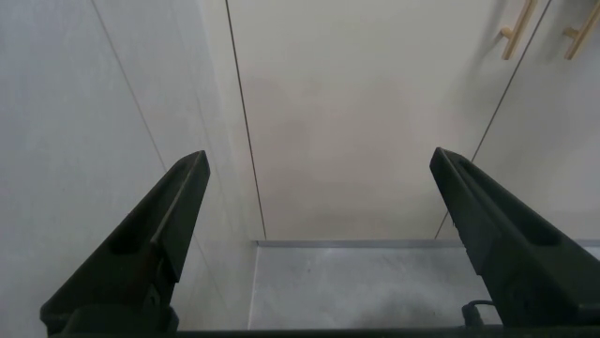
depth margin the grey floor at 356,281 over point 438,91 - 31.0 cm
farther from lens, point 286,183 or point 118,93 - point 286,183
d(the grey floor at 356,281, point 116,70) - 69.6 cm
